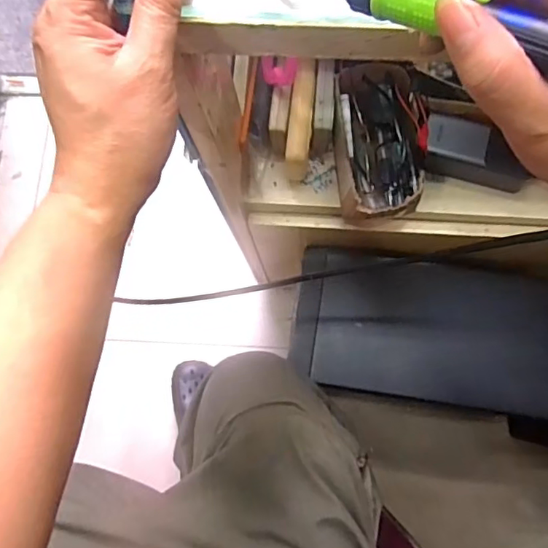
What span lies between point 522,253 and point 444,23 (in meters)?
0.55

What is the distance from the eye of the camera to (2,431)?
248 mm

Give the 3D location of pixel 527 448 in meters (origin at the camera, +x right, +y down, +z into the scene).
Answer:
(0.503, 0.343, 1.051)

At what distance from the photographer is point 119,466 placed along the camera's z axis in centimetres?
112.5

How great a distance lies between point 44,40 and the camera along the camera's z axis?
25.8 cm

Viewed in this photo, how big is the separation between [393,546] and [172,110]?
40.6cm

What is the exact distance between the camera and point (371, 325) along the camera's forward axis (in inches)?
28.84

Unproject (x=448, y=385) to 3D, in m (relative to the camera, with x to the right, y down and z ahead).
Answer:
(0.245, 0.155, 0.743)

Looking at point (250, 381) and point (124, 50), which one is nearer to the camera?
point (124, 50)

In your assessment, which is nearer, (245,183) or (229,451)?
(229,451)

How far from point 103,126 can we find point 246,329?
3.107ft

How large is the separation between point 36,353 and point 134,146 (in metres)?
0.11

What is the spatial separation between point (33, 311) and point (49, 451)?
0.222 feet

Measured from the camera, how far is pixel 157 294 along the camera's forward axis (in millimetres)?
1215

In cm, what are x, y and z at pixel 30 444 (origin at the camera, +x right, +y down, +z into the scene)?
(-11.1, 7.8, 25.5)

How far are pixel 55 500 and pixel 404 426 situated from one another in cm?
99.1

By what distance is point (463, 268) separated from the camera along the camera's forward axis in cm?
71.4

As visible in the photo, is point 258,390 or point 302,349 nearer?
point 258,390

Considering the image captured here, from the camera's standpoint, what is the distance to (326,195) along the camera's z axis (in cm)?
63.2

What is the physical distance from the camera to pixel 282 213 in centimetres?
64.6

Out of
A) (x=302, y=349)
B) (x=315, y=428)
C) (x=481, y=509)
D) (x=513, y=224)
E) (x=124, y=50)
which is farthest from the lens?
(x=481, y=509)

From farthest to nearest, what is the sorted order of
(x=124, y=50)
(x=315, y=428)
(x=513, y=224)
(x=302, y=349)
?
(x=302, y=349)
(x=513, y=224)
(x=315, y=428)
(x=124, y=50)

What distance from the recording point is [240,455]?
0.51m
